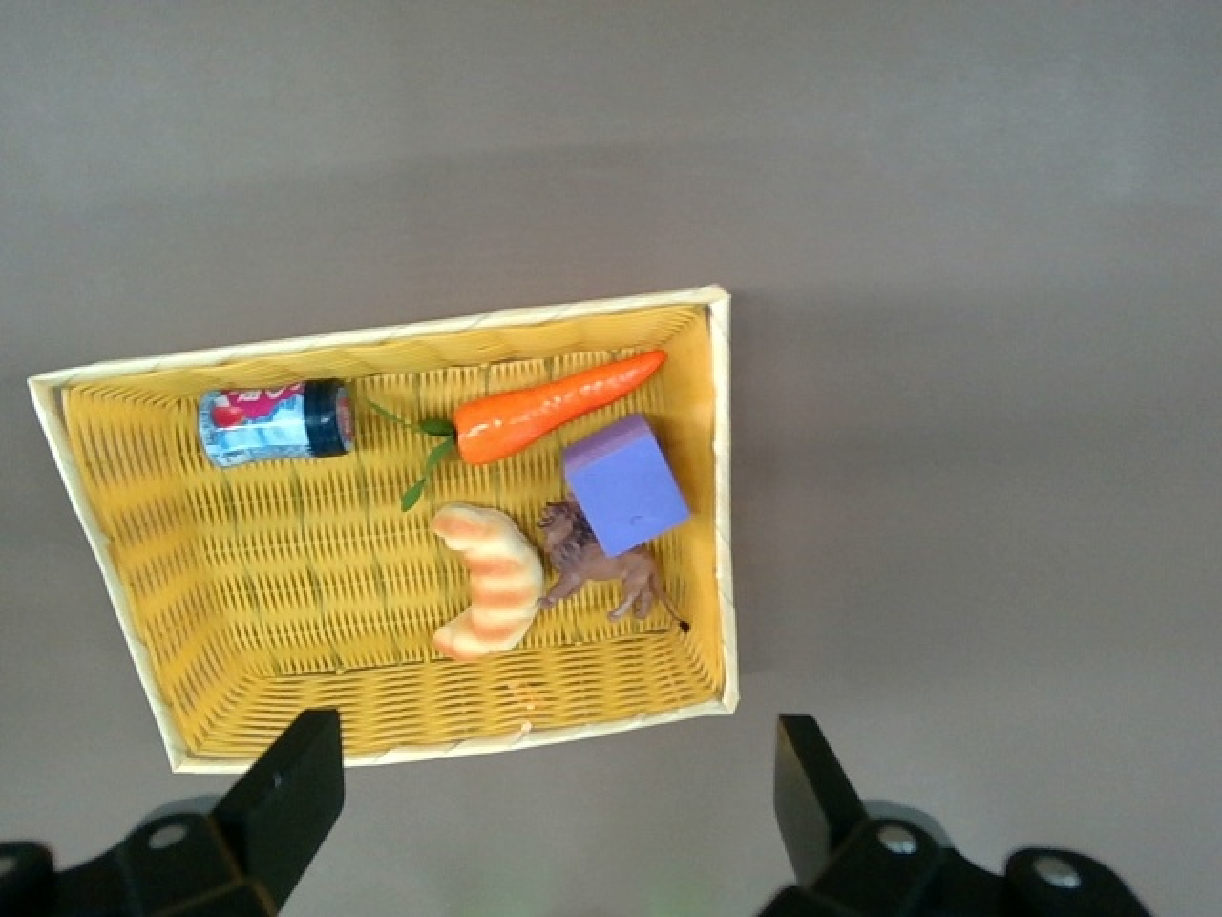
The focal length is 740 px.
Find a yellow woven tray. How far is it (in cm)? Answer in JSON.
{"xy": [277, 591], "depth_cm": 51.7}
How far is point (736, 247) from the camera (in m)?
0.48
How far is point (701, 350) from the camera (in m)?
0.45
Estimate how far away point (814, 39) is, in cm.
44.2
